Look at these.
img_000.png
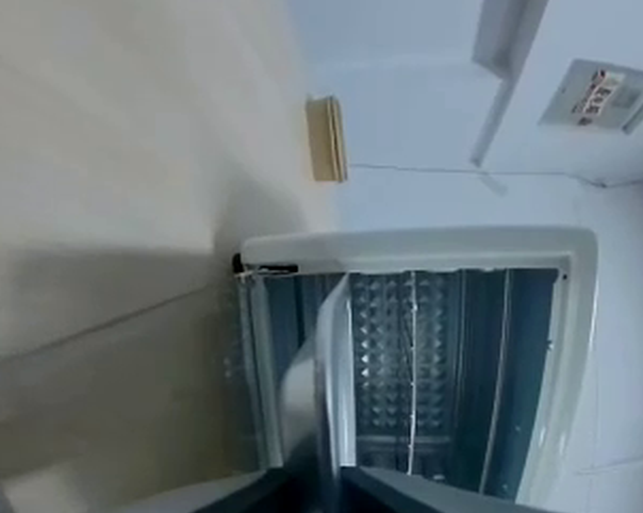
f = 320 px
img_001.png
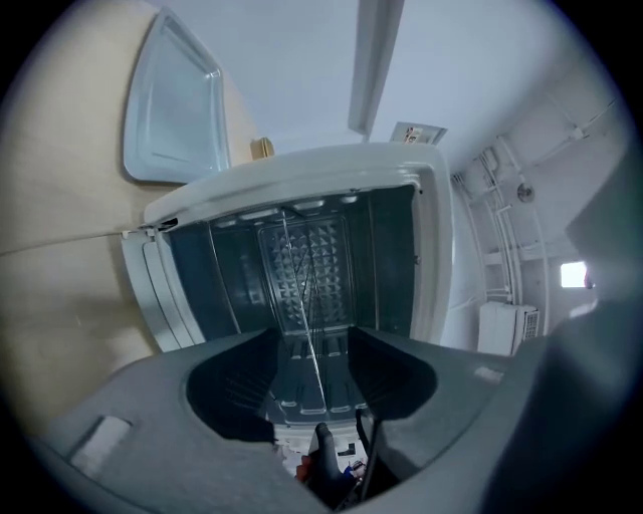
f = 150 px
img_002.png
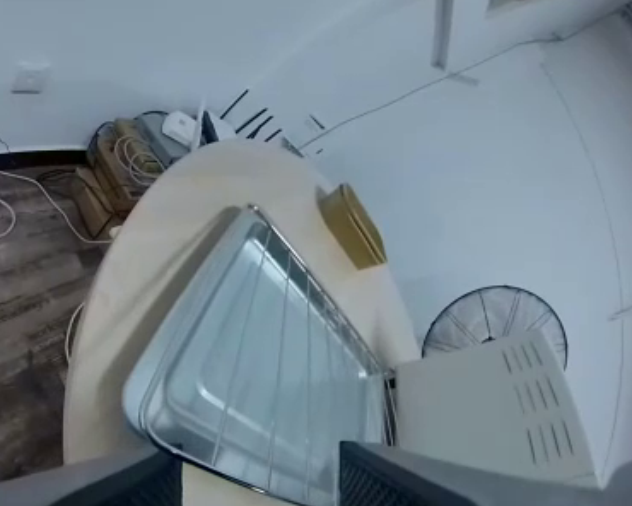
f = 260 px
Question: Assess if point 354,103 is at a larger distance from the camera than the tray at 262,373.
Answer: Yep

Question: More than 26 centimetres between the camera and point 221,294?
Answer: Nope

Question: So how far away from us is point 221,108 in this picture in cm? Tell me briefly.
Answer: Approximately 108.5 centimetres.

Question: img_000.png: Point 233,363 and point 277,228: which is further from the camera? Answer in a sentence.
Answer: Point 277,228 is deeper.

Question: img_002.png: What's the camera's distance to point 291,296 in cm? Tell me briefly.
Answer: 26.1 centimetres.

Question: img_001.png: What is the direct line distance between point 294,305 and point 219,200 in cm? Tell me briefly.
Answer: Approximately 31.8 centimetres.

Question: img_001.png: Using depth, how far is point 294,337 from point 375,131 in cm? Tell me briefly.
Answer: Straight line: 148.2 centimetres.

